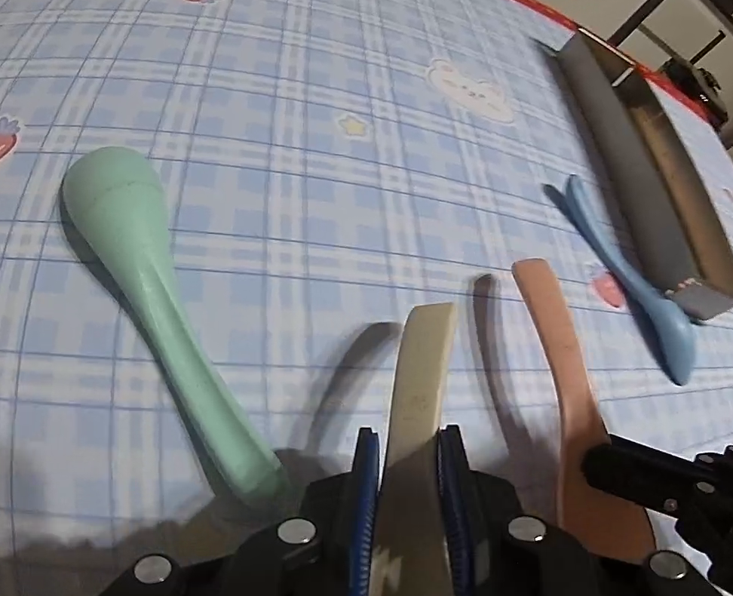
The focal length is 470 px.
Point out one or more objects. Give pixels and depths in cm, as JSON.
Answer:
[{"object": "mint green spoon", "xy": [142, 283], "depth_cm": 13.7}, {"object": "tablecloth", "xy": [270, 72], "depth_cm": 22.0}, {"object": "cream spoon", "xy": [406, 524], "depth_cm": 10.6}]

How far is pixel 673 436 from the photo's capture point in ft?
0.711

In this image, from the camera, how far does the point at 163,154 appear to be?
175 millimetres

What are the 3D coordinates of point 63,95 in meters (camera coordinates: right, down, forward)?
(-0.142, -0.096, 0.168)

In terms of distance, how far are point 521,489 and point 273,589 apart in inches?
5.28

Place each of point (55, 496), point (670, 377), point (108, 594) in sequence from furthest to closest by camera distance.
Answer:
point (670, 377) > point (55, 496) > point (108, 594)

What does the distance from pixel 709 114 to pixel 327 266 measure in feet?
4.729

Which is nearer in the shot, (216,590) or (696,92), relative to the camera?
(216,590)

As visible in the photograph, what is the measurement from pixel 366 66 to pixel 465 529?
0.250 metres

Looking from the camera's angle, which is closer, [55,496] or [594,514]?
[55,496]

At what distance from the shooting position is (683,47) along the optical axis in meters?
1.209

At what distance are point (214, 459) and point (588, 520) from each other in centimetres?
13.5

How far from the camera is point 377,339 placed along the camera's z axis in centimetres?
17.4

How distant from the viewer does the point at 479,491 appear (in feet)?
0.293

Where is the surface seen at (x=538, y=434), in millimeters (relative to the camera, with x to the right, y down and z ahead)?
(73, 58, 182)

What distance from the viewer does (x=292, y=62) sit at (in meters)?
0.230

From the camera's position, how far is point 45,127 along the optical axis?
15.8cm

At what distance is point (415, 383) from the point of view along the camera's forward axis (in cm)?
12.9
